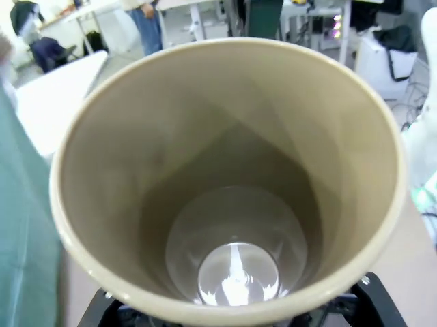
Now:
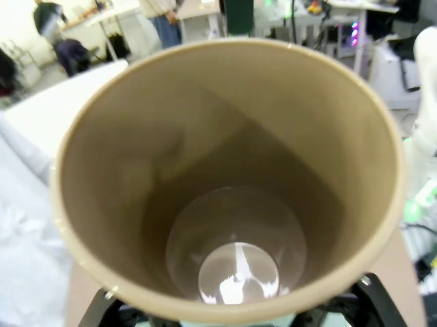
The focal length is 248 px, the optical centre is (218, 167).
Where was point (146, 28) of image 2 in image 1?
[124, 23]
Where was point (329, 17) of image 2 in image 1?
[314, 7]
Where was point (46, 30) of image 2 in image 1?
[23, 30]
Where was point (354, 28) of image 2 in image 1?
[336, 21]
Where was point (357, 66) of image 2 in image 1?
[342, 58]
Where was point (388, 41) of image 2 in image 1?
[373, 32]
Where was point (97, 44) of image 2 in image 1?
[74, 42]
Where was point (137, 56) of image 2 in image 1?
[115, 53]
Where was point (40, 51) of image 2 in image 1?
[17, 52]
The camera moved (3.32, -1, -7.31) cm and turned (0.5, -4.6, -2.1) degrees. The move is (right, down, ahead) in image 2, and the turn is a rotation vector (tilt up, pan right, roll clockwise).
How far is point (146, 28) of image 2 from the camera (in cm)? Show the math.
Match in image 1: (124, 23)
Lens distortion: too large to triangulate
Estimated depth ≈ 320.9 cm
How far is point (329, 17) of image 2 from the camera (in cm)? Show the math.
Match in image 1: (314, 7)
Lens distortion: too large to triangulate
Estimated depth ≈ 141.3 cm
